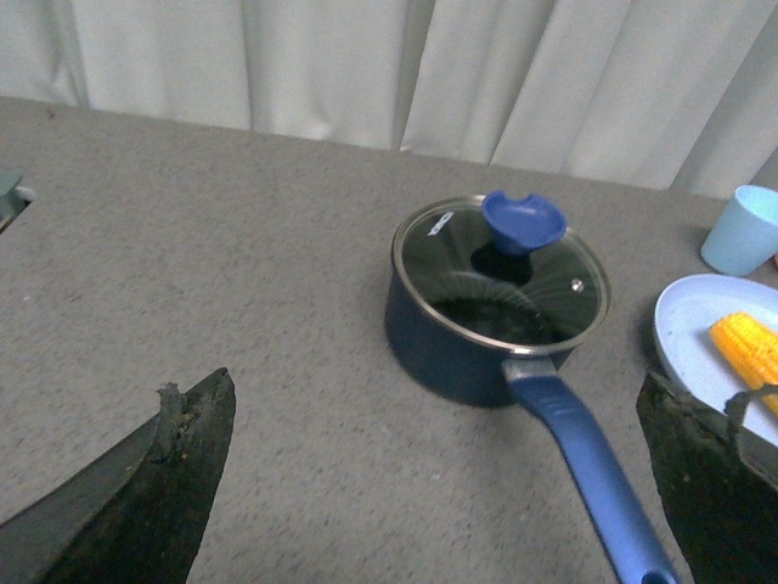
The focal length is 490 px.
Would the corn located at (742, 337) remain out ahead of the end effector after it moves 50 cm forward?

no

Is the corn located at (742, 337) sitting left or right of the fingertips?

right

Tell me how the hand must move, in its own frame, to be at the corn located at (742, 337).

30.1 cm right, then 17.3 cm down, then 26.9 cm forward

